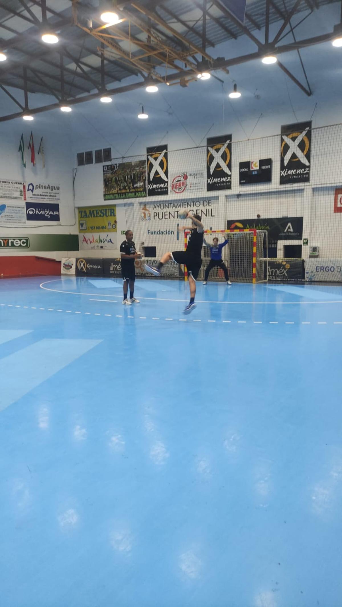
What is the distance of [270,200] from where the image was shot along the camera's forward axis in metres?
19.1

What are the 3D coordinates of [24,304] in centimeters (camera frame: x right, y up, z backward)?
(-419, -3, -1115)

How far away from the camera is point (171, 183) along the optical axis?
2162 cm

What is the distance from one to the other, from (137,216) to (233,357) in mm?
18729

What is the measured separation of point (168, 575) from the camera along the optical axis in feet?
6.40

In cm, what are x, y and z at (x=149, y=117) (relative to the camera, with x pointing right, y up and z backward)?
(-121, 1028, -2162)

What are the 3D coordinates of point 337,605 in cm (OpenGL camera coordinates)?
(76, -138, -179)

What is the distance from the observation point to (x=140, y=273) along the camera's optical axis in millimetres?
22406

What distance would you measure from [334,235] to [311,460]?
16.7 metres

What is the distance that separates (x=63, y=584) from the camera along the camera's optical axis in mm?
1902

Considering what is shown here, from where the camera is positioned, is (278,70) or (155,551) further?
(278,70)

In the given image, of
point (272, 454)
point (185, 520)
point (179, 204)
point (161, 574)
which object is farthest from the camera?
point (179, 204)

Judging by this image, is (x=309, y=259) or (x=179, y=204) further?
(x=179, y=204)

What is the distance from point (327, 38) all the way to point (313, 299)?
26.0 ft

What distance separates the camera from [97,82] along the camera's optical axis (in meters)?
20.1

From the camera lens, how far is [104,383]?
4.72 metres

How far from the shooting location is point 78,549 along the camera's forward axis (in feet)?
6.95

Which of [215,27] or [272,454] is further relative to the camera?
[215,27]

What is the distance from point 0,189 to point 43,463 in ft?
71.5

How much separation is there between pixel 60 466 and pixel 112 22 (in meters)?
12.0

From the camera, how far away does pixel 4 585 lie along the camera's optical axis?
1899 millimetres

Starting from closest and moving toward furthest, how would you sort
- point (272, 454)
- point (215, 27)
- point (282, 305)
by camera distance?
point (272, 454) → point (282, 305) → point (215, 27)

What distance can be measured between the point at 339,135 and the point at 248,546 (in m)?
18.3
